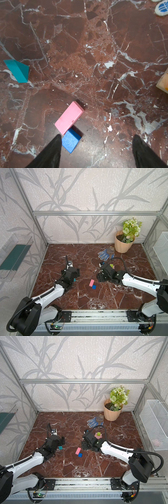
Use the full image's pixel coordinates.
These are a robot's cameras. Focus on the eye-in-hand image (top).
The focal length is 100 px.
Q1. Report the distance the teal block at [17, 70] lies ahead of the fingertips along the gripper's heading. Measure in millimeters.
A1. Looks like 157 millimeters.

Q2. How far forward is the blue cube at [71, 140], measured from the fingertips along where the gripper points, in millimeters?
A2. The blue cube at [71, 140] is 58 millimeters ahead.

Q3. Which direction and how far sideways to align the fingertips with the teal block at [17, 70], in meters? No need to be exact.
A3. Estimate: 0.19 meters to the left.

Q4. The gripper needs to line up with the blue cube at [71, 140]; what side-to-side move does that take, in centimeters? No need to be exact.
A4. Close to 5 centimeters to the left.

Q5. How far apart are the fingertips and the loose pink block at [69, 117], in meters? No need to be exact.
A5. Around 0.11 meters, I'd say.

